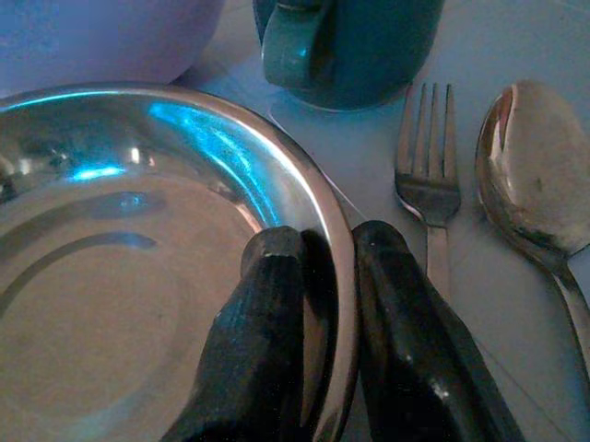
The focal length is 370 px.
Do you think the spoon near x=529, y=174 or the point at x=186, y=176 is closer to the camera? Return JSON.
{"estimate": "spoon near x=529, y=174"}

Which object lies further away from the lens, the point at x=320, y=249 or the point at x=394, y=222? Return JSON.
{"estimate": "point at x=394, y=222"}

Please estimate how far the spoon near x=529, y=174 lies from the point at x=394, y=222. Measure in cm. Return JSON.
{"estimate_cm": 4.4}

the depth at the fork near x=426, y=183? Measure in cm. Return JSON.
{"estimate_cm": 12.6}

